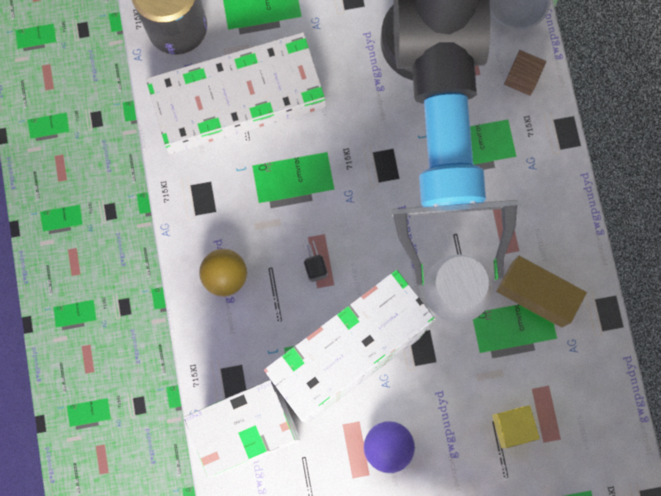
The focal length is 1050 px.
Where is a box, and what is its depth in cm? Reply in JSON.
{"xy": [350, 346], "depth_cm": 99.0}
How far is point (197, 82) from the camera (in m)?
1.22
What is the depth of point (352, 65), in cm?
126.3
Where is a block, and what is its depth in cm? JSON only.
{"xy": [541, 292], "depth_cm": 116.2}
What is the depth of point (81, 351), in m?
1.87
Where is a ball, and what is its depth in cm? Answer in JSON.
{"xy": [389, 447], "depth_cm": 112.6}
